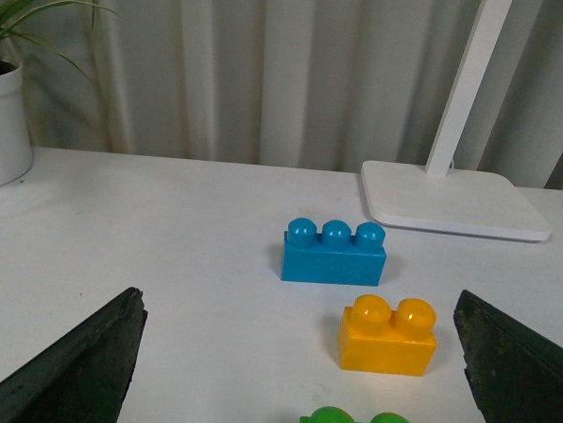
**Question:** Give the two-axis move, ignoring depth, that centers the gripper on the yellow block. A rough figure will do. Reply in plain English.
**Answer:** In the wrist camera view, aligning the jaws with the yellow block takes a move of 8 cm to the right and 13 cm down.

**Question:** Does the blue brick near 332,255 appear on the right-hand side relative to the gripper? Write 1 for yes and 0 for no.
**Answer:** 1

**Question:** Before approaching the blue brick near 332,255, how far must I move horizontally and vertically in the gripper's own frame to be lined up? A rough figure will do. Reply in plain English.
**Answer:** To line the gripper up with the blue brick near 332,255 in its own frame, it should move 6 cm to the right and 13 cm down.

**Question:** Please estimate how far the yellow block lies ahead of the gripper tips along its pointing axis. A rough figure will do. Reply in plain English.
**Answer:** Measured along the approach axis, the fingertips are short of the yellow block by 11 cm.

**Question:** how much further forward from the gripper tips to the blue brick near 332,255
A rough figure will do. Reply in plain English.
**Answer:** Only counting the approach direction, the blue brick near 332,255 is forward of the fingertip plane by 21 cm.

